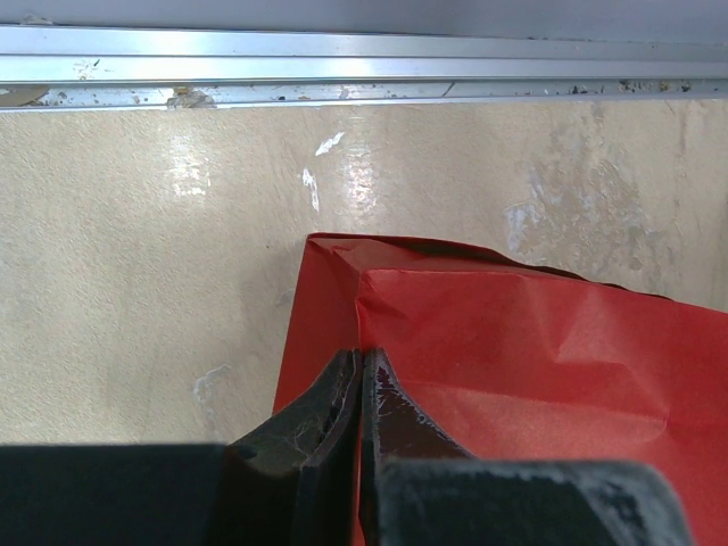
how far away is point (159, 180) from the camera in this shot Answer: Roughly 18.9 cm from the viewpoint.
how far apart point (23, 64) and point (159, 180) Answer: Around 6.8 cm, point to point.
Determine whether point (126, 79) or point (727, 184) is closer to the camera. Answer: That would be point (126, 79).
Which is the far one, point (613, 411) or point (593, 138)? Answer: That's point (593, 138).
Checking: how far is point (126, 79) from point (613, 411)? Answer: Approximately 23.4 cm.
